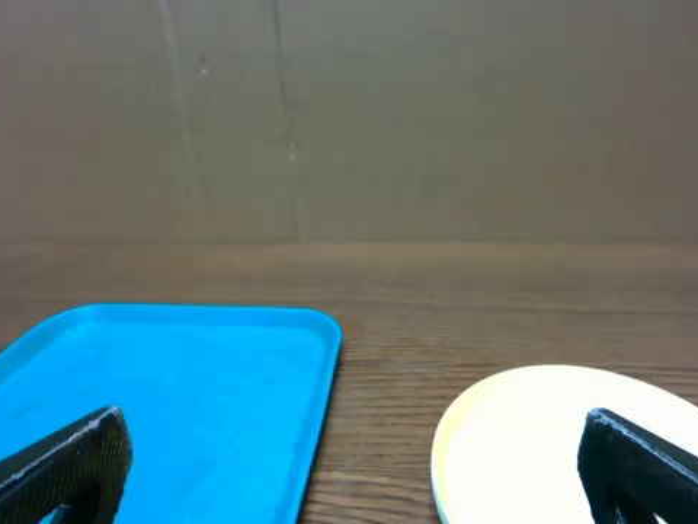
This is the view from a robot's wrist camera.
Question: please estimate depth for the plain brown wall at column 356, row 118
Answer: In this image, the depth of the plain brown wall at column 356, row 118 is roughly 57.5 cm.

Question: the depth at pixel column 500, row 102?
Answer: Pixel column 500, row 102 sits 54.3 cm from the camera.

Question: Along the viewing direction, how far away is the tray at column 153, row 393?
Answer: The tray at column 153, row 393 sits 38.0 cm from the camera.

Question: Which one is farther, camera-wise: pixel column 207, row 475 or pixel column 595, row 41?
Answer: Of pixel column 207, row 475 and pixel column 595, row 41, the camera is farther from pixel column 595, row 41.

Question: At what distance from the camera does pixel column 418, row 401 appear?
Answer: In this image, the depth of pixel column 418, row 401 is roughly 36.0 cm.

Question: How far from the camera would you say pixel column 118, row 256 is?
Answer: From the lens, pixel column 118, row 256 is about 64.4 cm away.

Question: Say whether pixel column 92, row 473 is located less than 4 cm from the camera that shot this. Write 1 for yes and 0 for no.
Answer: 0

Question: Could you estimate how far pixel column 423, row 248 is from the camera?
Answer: The photo places pixel column 423, row 248 at a depth of 60.9 cm.

